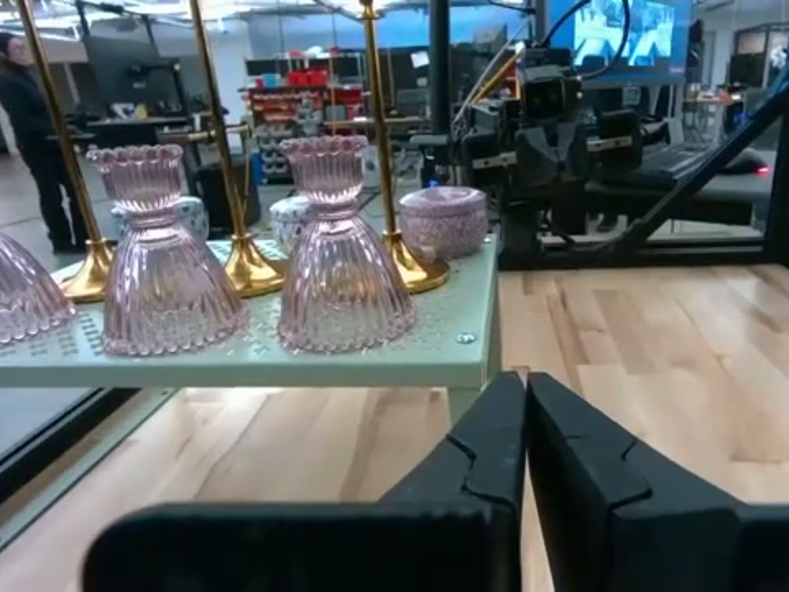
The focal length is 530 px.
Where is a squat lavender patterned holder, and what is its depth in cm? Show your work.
Pixel: (173, 306)
Edge pixels: (160, 147), (177, 350)
Apparent size = √((177 − 160)² + (350 − 147)²) = 204 px
Physical size ≈ 9.6 cm
Depth = focal length × physical size ÷ apparent size = 530 × 9.6 ÷ 204 = 24.9 cm
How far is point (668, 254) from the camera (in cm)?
65.5
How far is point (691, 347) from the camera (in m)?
0.468
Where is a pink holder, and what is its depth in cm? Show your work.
Pixel: (349, 313)
Edge pixels: (346, 137), (346, 351)
Apparent size = 351 − 137 = 214 px
Physical size ≈ 9.9 cm
Depth = focal length × physical size ÷ apparent size = 530 × 9.9 ÷ 214 = 24.5 cm
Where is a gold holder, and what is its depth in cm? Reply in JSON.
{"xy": [426, 277], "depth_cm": 30.0}
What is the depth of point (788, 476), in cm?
32.6
